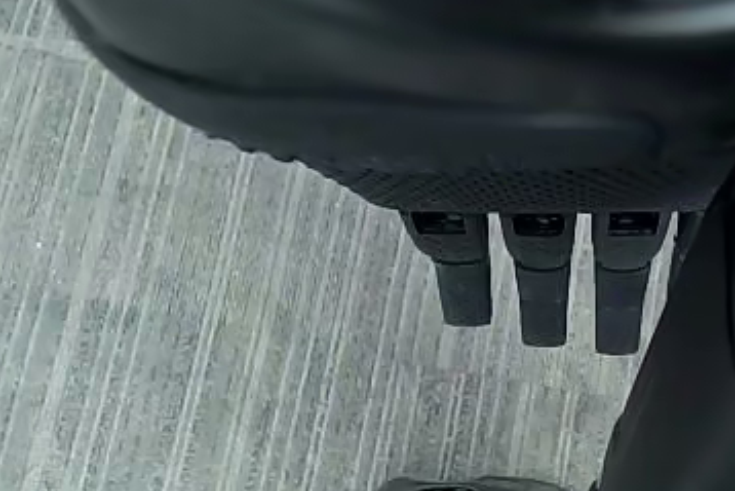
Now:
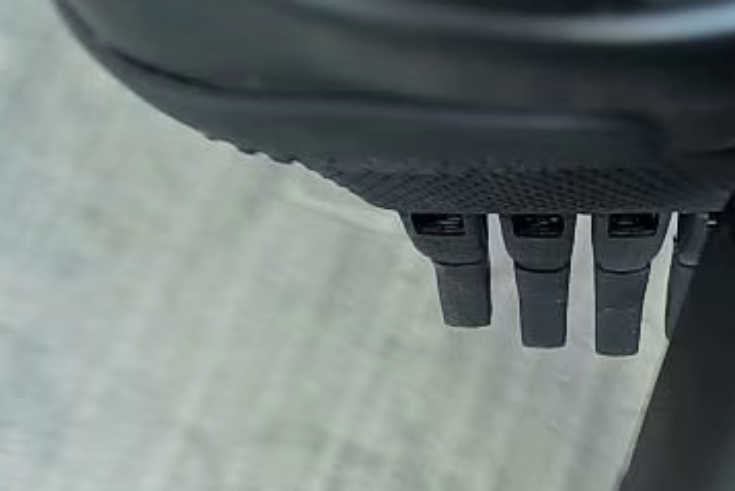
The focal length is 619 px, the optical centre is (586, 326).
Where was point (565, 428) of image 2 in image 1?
[322, 243]
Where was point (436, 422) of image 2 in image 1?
[177, 255]
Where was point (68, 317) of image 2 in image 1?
out of view
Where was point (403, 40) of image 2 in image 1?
on the gripper
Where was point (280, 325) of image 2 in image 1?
out of view
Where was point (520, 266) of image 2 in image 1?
on the gripper
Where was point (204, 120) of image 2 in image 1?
on the gripper
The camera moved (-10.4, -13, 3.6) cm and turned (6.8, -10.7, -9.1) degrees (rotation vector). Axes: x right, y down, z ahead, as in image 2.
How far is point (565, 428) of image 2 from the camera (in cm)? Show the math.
Same point in image 1: (322, 243)
Lens distortion: small
Without the rotation = (322, 243) rotated by (-6.8, 10.7, 9.1) degrees = (461, 290)
Parallax in y = 290 - 428 = -138 px
Pixels from centre = 290 - 326 = -36 px
Depth = (focal length * move down - pixels from centre * move ahead) / parallax = (619 * (-13) - (-36) * 3.6) / (-138) = (-8047 - (-129.6)) / (-138) = -7917.4 / (-138) = 57.4 cm
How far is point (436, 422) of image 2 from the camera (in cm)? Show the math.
Same point in image 1: (177, 255)
Lens distortion: small
Without the rotation = (177, 255) rotated by (-6.8, 10.7, 9.1) degrees = (338, 283)
Parallax in y = 283 - 422 = -139 px
Pixels from centre = 283 - 326 = -43 px
Depth = (focal length * move down - pixels from centre * move ahead) / parallax = (619 * (-13) - (-43) * 3.6) / (-139) = (-8047 - (-154.8)) / (-139) = -7892.2 / (-139) = 56.8 cm
